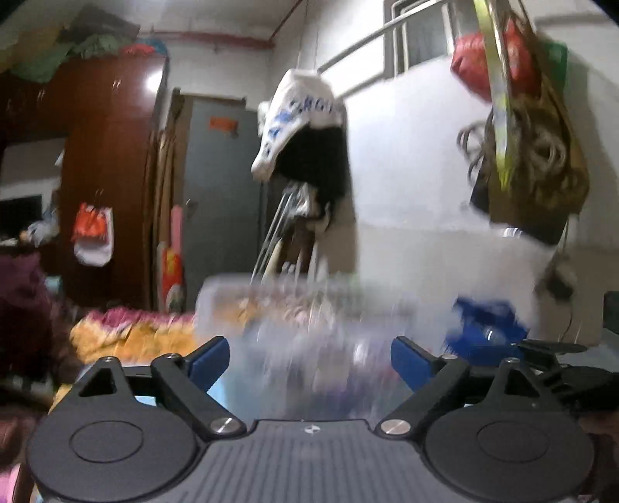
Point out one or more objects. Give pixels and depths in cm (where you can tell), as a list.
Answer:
- blue package (488,329): 70.9 cm
- clear plastic bin (279,306)

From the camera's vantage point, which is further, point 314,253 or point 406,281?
point 314,253

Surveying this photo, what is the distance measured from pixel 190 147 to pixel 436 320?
7.966 ft

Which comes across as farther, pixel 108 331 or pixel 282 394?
pixel 108 331

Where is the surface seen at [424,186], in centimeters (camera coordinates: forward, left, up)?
(96.2, -42.3, 32.3)

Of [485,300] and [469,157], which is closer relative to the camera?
[469,157]

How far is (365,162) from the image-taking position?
1273 mm

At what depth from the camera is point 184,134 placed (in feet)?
7.478

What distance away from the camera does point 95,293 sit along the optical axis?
73.39 inches

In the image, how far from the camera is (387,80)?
1.062m

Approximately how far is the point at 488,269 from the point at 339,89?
1.305 m

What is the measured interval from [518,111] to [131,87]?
2.539 m

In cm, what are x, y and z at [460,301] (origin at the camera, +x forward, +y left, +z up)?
(77.5, -45.2, -8.0)

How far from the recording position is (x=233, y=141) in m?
2.453

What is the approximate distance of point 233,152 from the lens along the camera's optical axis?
8.140 feet

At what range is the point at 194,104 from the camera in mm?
2201

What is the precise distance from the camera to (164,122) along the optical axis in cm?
226.1

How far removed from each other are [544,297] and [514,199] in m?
0.314
